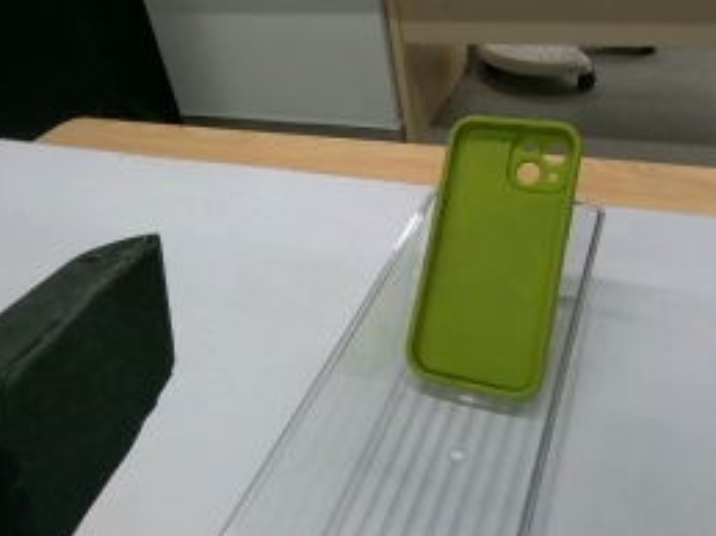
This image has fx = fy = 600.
The camera is separated from the green case by 33.1 cm.
The green case is approximately 7.2 cm in width.
The longest side of the green case is approximately 15.2 cm.
